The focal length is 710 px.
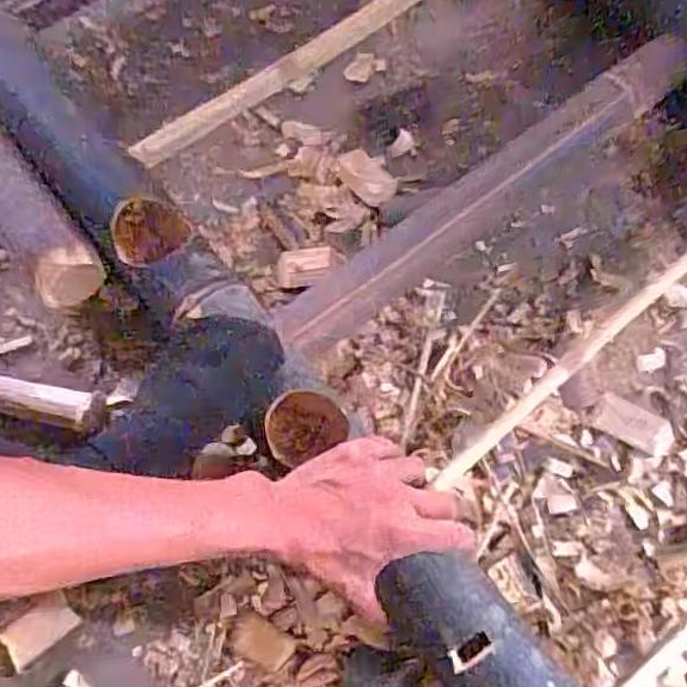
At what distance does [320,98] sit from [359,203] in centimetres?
12.9

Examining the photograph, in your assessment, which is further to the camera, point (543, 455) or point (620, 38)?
point (620, 38)

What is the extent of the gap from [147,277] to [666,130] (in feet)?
1.58

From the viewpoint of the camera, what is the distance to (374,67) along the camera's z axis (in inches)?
28.71

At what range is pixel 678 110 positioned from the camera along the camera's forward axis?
0.64 meters

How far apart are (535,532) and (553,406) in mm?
104

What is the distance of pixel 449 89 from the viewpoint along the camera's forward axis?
0.71m

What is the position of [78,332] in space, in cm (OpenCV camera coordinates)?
(-22.2, -0.8, 63.2)

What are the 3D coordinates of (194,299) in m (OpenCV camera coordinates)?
(-0.116, -0.034, 0.582)

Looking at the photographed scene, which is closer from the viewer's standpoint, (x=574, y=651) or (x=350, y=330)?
(x=574, y=651)

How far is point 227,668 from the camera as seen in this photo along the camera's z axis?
526mm

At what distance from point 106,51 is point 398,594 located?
59.8cm

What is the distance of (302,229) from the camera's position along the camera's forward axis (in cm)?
66.5

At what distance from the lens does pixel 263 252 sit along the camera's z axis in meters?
0.66

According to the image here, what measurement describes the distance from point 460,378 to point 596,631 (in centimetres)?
22.3

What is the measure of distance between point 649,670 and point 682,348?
0.27m

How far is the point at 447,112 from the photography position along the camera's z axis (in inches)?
27.14

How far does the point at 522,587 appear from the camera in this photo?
53.2cm

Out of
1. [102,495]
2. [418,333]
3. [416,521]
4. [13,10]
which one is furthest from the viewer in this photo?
[13,10]

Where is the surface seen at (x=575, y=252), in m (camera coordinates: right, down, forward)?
(0.210, -0.082, 0.634)

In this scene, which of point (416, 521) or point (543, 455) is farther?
point (543, 455)

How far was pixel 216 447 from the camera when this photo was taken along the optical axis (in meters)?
0.58

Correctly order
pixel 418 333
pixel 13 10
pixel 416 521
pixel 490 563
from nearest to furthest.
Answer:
pixel 416 521, pixel 490 563, pixel 418 333, pixel 13 10
